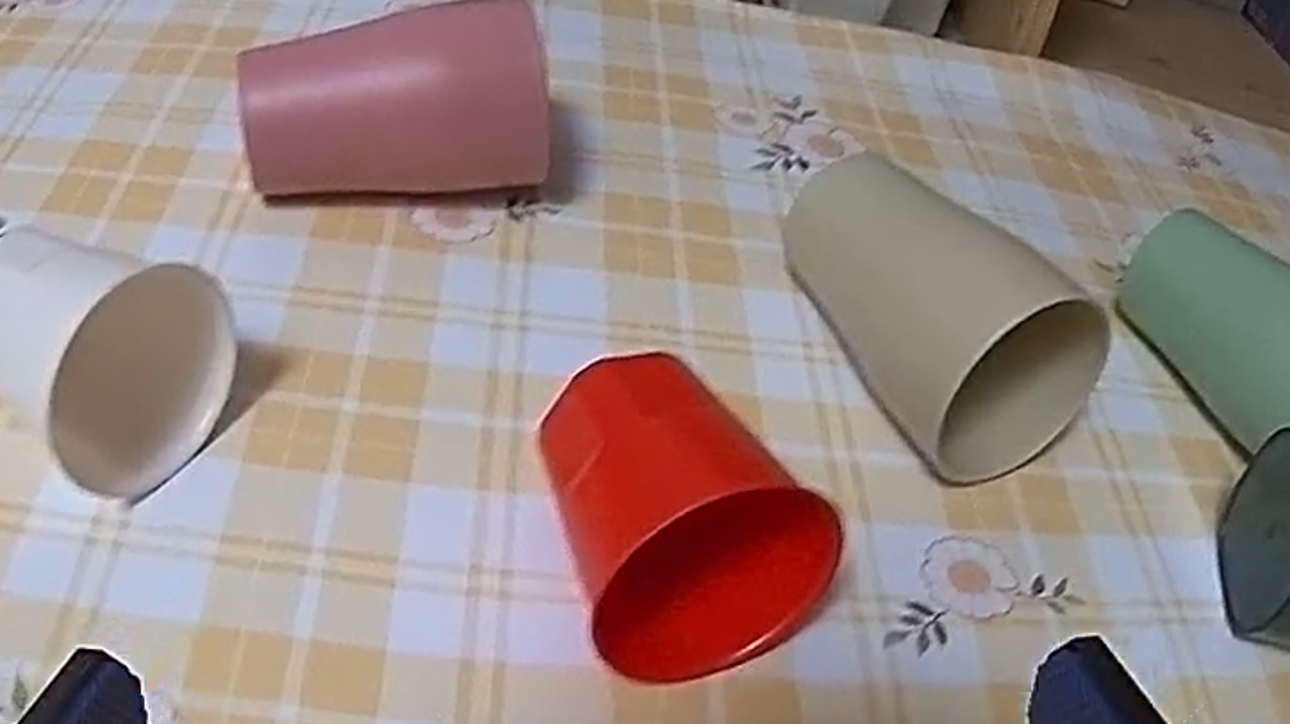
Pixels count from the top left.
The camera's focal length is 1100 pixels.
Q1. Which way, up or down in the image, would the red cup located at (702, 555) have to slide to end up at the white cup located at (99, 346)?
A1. up

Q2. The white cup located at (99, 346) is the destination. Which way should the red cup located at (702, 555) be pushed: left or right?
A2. left

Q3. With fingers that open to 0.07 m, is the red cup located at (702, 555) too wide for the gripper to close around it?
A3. no

